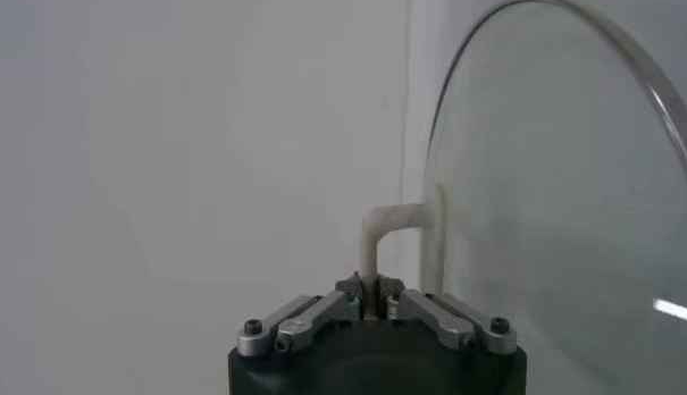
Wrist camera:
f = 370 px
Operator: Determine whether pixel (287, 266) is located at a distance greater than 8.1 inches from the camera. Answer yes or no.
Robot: Yes
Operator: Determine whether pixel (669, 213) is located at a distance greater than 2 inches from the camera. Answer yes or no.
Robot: Yes
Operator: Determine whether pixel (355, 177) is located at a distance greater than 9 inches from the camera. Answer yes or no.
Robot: Yes
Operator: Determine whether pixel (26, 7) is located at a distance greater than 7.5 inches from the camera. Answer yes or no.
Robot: Yes
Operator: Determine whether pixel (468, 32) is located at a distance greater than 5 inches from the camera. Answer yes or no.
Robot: Yes
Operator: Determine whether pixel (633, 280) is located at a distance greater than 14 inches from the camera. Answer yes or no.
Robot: No
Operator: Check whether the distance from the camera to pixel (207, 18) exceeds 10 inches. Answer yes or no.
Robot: Yes
